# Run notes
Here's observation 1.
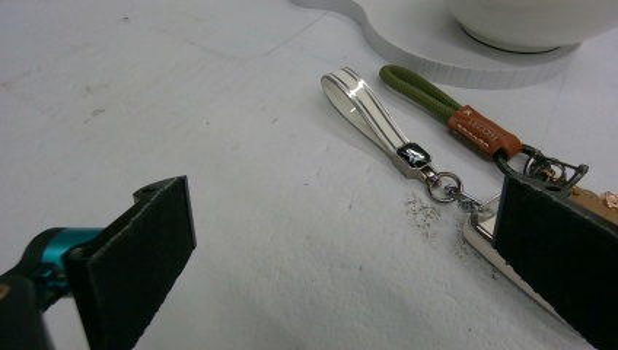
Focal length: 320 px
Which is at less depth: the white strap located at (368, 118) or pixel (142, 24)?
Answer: the white strap located at (368, 118)
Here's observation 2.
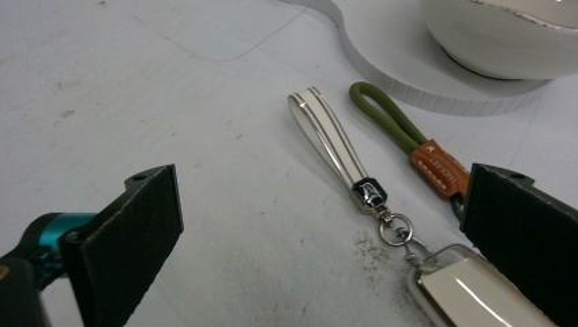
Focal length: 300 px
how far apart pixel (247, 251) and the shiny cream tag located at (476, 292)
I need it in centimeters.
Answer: 11.4 centimeters
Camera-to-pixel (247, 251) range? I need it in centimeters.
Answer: 15.5 centimeters
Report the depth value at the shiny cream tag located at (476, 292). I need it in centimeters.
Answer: 14.1 centimeters
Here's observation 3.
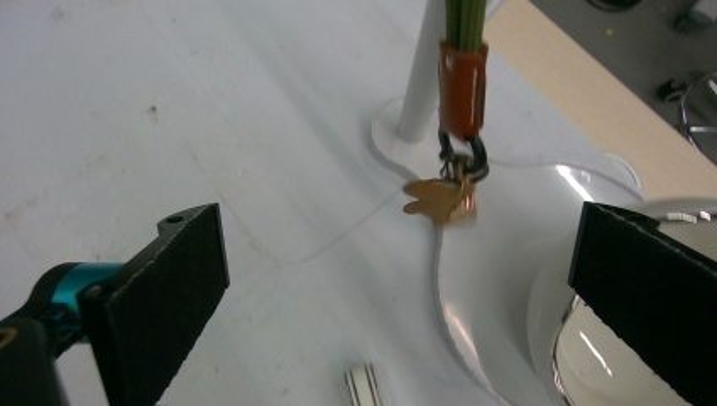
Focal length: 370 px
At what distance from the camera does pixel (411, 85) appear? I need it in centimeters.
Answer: 21.3 centimeters
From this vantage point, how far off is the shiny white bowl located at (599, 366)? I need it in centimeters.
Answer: 21.4 centimeters
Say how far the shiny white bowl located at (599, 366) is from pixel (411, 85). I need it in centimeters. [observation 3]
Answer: 19.8 centimeters
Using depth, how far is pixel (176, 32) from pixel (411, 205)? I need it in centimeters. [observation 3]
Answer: 23.8 centimeters
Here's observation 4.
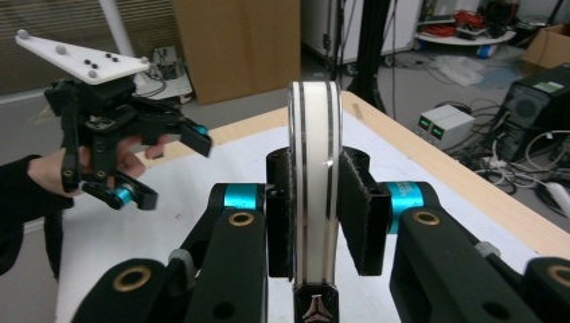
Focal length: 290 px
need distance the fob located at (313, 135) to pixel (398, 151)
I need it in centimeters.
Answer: 44.3 centimeters
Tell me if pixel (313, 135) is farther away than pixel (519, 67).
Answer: no
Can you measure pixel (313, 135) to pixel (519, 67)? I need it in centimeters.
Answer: 280.6 centimeters
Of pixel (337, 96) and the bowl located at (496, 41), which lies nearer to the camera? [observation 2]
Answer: the bowl located at (496, 41)
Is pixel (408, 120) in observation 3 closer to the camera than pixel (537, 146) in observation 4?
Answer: yes
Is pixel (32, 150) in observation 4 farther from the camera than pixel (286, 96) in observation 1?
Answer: yes
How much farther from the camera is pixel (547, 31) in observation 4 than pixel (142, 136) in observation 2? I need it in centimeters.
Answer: 181.5 centimeters
